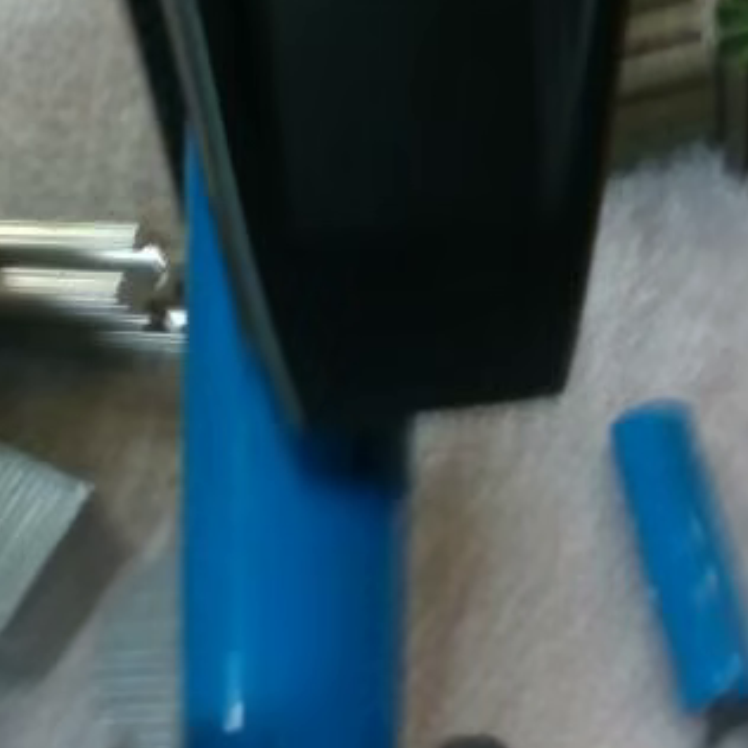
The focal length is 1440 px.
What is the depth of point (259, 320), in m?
0.099
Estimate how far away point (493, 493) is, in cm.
33.1
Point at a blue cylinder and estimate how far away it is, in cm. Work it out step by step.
Pixel: (294, 521)
Opposite edges: (186, 536), (403, 539)
Size in pixels = sqrt((403 - 186)**2 + (539 - 536)**2) = 217 px
Actual size ~ 1.8 cm
Depth = focal length * actual size / size in pixels = 1440 * 1.8 / 217 = 11.9 cm
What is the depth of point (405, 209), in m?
0.092
